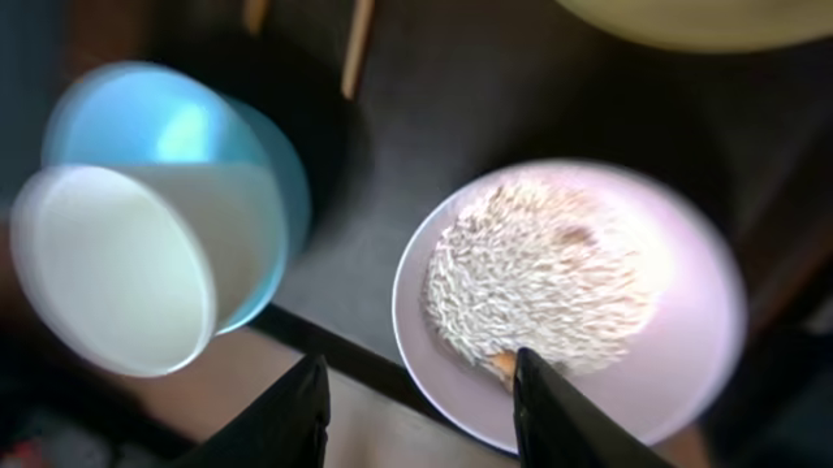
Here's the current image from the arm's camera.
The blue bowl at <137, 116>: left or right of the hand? It's left for the blue bowl at <137, 116>.
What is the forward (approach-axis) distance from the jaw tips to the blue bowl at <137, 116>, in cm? 12.8 centimeters along the approach axis.
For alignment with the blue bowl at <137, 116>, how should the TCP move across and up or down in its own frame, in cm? You'd move 13.0 centimeters left and 3.9 centimeters up.
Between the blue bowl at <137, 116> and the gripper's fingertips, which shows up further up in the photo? In the photo, the blue bowl at <137, 116> appears further up.
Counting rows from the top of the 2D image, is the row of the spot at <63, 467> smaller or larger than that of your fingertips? The row number is larger for the spot at <63, 467>.
